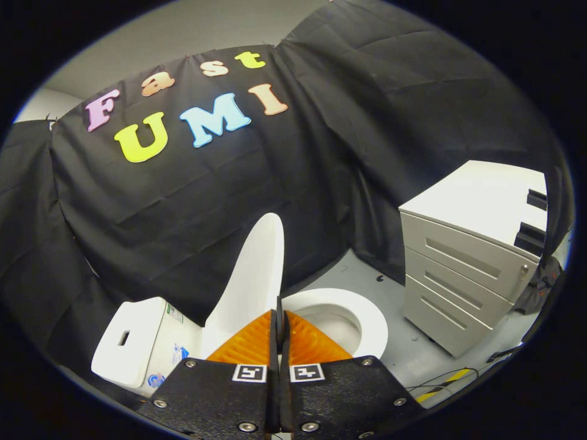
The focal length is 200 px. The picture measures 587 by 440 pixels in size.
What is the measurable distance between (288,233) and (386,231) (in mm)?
575

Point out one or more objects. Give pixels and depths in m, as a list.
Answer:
- seat (369, 318): 0.355 m

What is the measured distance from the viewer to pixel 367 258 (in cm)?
115.3

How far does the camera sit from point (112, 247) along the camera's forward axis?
759mm

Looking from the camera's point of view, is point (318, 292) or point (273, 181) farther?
point (273, 181)

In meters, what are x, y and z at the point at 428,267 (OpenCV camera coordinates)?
(0.355, 0.136, 0.422)

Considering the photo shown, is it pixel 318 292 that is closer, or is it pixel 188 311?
pixel 318 292

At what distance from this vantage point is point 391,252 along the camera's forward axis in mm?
1044

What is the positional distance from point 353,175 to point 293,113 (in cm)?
61.5

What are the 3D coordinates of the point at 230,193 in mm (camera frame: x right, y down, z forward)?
(-349, -171, 1063)

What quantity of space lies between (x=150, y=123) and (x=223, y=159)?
598mm

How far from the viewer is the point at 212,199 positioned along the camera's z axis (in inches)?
40.54

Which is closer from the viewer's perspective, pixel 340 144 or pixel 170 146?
pixel 170 146

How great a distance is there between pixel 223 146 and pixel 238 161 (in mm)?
142

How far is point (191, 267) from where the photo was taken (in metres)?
0.98

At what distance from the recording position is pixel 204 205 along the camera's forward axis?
1.01 metres

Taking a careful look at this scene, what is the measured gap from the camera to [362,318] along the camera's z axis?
1.188 ft

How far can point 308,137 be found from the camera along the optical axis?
3.914ft
